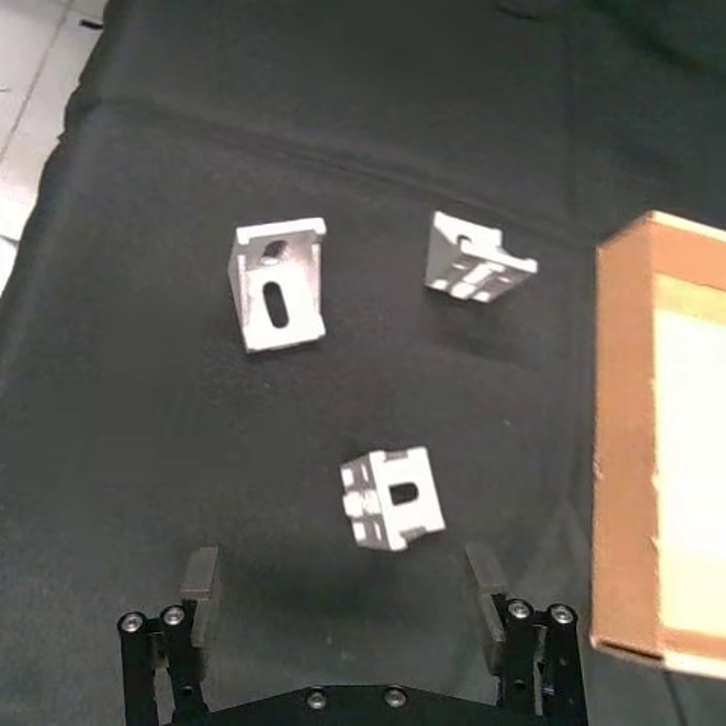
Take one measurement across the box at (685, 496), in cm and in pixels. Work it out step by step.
Actual size: about 19.9 cm
Edges: (685, 221), (685, 670)
Apparent size = 670 - 221 = 449 px
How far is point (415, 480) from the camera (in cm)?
25.4
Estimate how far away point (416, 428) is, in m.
0.268
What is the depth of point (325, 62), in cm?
30.6
